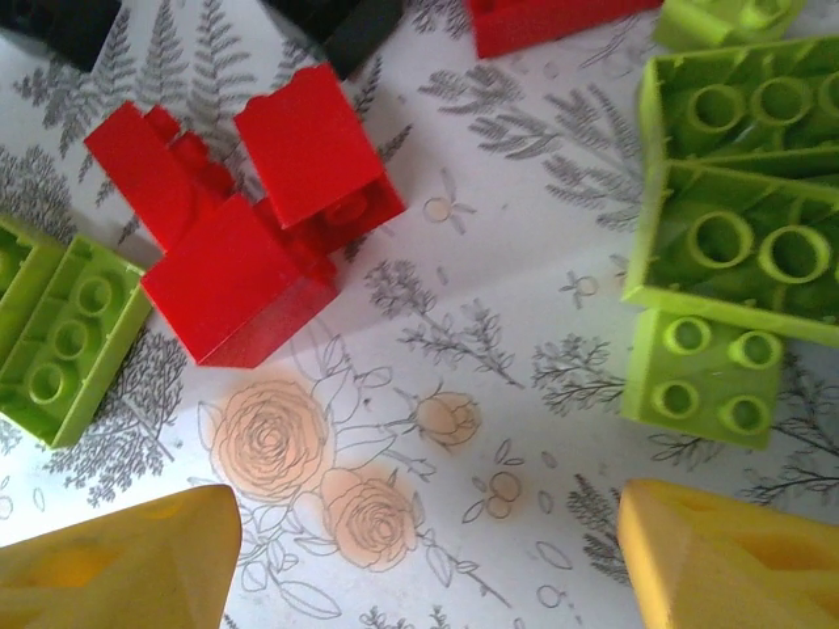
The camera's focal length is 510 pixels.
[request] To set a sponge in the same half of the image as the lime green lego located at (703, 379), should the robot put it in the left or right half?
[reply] right
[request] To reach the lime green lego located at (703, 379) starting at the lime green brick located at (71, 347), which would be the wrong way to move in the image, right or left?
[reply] left
